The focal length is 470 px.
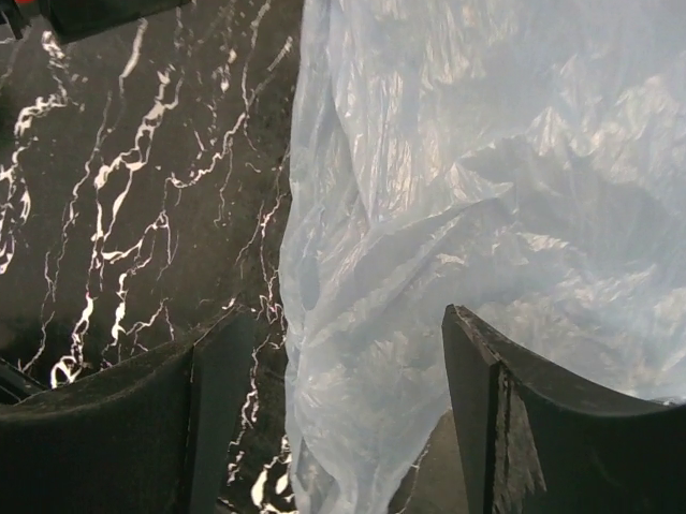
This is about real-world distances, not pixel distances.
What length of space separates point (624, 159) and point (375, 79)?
0.124 m

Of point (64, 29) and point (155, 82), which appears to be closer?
point (64, 29)

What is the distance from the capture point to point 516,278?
0.212 metres

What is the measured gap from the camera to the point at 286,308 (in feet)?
1.023

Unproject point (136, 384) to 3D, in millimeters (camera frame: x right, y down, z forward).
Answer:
(-36, 23, 84)

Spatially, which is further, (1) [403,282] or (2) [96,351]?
(2) [96,351]

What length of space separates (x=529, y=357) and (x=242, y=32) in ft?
1.081

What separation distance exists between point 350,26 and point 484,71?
0.078 m

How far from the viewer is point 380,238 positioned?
0.234 metres

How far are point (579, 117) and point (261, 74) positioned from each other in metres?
0.227

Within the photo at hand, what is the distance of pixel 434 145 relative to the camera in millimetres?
223

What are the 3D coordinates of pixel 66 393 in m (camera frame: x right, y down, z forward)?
(-0.046, 0.023, 0.080)

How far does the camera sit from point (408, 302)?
23.1 centimetres

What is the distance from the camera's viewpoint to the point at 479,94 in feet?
0.699

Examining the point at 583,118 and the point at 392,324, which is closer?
the point at 583,118

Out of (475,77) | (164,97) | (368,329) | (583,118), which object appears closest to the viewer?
(583,118)

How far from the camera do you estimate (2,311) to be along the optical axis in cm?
42.6

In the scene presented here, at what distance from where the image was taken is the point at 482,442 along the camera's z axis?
0.098 meters

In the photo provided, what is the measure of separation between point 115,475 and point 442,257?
0.177 metres

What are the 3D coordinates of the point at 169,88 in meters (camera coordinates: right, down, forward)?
(-0.134, -0.130, 0.366)

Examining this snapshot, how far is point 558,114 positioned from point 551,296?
0.264 feet

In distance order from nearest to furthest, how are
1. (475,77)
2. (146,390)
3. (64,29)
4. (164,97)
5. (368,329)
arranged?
(146,390)
(475,77)
(368,329)
(64,29)
(164,97)

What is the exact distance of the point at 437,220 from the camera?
0.222 m
